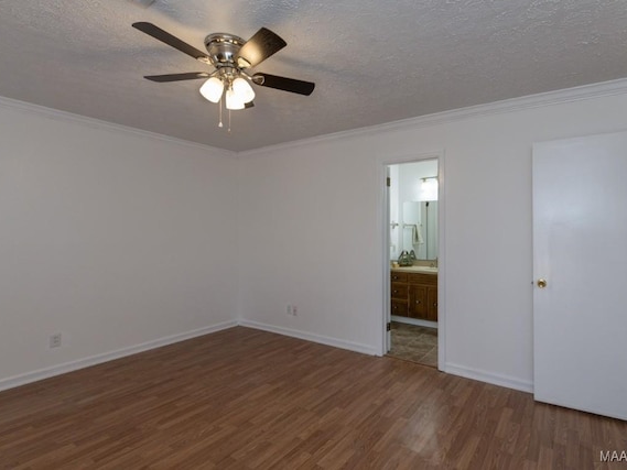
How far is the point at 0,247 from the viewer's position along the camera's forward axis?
3.10 metres

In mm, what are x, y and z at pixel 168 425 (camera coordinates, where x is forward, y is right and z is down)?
(2521, -1028, 1349)

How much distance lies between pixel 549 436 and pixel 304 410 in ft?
5.52

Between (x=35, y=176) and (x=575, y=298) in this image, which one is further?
(x=35, y=176)

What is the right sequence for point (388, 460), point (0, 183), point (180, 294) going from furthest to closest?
point (180, 294)
point (0, 183)
point (388, 460)

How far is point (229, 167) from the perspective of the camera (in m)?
5.06

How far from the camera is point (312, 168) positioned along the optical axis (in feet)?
14.4

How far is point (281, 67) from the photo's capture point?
246cm

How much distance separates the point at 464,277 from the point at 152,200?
11.5 ft

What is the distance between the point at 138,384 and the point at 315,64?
305cm

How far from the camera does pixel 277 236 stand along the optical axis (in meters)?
4.78

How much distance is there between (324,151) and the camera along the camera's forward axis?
14.0 ft

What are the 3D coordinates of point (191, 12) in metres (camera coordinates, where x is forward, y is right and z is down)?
(1.85, -0.63, -1.15)

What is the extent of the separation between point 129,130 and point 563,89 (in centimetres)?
414

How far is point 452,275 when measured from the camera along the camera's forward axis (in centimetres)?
339

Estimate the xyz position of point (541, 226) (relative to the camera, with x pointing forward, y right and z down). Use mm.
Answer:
(2804, 1825, -70)

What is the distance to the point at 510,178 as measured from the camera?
3073mm

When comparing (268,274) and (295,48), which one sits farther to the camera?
(268,274)

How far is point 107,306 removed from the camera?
377 centimetres

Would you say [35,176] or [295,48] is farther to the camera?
[35,176]

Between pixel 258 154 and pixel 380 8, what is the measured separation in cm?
333

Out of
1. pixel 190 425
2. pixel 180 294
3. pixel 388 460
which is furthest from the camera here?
pixel 180 294

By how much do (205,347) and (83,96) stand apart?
9.27 ft
